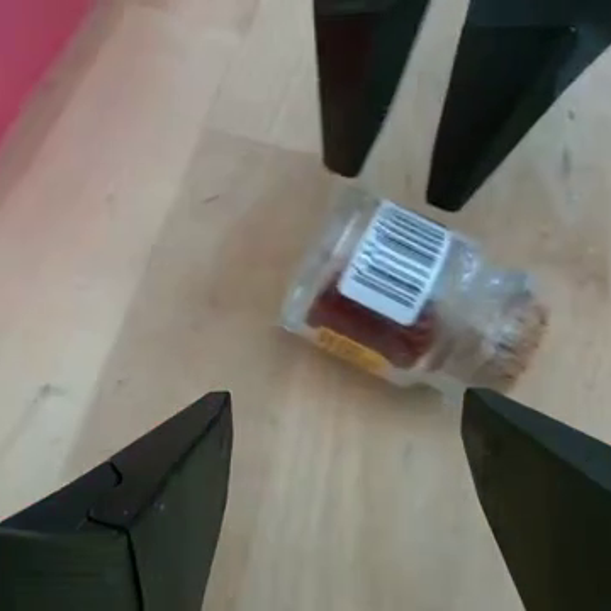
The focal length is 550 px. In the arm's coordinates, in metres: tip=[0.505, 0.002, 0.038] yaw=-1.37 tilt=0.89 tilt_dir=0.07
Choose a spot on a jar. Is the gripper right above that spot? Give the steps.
Jar: pixel (401, 302)
Spot straight below the gripper: (309, 456)
Gap right in the image ≈ 0.014 m
Gap up in the image ≈ 0.025 m
Image right, in the arm's axes = (cos(yaw), sin(yaw)) = (cos(-1.37), sin(-1.37)) = (0.199, -0.980)
Image up, in the arm's axes = (-sin(yaw), cos(yaw)) = (0.980, 0.199)
Move = gap right × image right + gap up × image up = 0.014 × (0.199, -0.980) + 0.025 × (0.980, 0.199) = (0.027, -0.009) m
Goal = tip + move = (0.505, 0.002) + (0.027, -0.009) = (0.532, -0.007) m
Distance to move = √(0.027² + (-0.009)²) = 0.028 m
Lined up (within 0.02 m)? 0.028 ≥ 0.02, so no
